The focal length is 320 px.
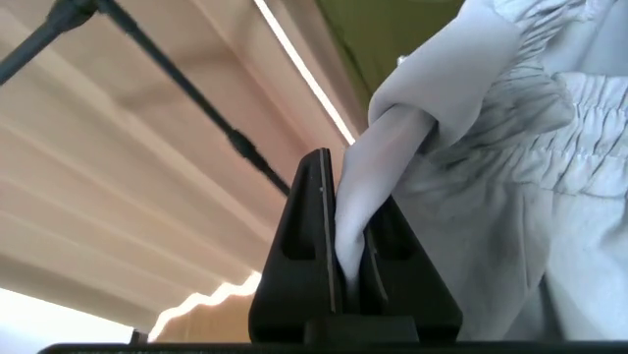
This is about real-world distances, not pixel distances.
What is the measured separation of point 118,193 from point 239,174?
0.345 metres

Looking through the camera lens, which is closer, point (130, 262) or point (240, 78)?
point (240, 78)

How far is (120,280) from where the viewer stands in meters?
1.234

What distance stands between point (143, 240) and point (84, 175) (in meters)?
0.331

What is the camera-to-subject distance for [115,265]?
3.791 feet

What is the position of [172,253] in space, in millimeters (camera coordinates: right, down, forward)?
(-503, 275, 1146)

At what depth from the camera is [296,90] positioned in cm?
73.0

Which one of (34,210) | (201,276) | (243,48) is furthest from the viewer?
(201,276)

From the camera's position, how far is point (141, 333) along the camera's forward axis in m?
1.594

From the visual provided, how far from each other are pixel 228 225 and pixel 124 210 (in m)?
0.313

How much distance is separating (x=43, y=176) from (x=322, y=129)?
2.375 ft

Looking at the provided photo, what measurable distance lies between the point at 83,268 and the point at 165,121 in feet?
2.553

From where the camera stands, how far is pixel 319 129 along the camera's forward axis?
0.837 meters

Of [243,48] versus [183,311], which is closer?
[243,48]

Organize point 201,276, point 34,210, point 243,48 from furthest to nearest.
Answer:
1. point 201,276
2. point 34,210
3. point 243,48

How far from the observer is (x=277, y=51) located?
64.2 cm

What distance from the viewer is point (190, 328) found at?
4.752 feet

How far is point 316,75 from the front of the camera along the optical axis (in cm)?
70.8

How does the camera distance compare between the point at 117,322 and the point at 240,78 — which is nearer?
the point at 240,78

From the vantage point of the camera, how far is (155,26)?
572 mm

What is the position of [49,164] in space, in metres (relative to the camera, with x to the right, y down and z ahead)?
(-0.645, -0.031, 0.775)

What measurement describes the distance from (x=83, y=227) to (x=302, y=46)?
34.08 inches

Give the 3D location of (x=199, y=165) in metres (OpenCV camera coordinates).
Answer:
(-0.298, -0.031, 0.850)
